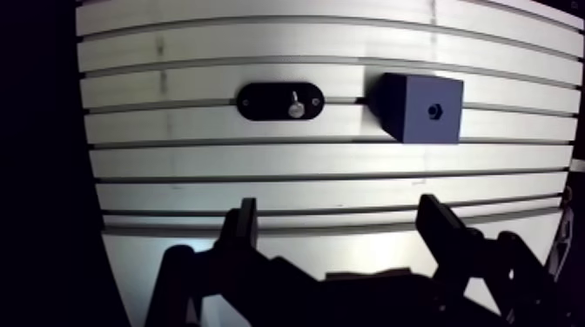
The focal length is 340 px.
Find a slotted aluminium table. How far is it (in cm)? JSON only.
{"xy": [260, 161], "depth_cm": 42.4}
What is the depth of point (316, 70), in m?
0.390
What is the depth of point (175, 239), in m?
0.441
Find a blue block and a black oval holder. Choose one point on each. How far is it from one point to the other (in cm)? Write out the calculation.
Blue block: at (410, 122), depth: about 34.0 cm
Black oval holder: at (259, 99), depth: about 38.9 cm
Difference across the image: about 16.8 cm
Depth difference = 38.9 - 34.0 = 4.9 cm
Straight-line distance = sqrt(difference across the image^2 + depth difference^2) = sqrt(16.8^2 + 4.9^2) = 17.5 cm
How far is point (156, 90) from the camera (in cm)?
39.0
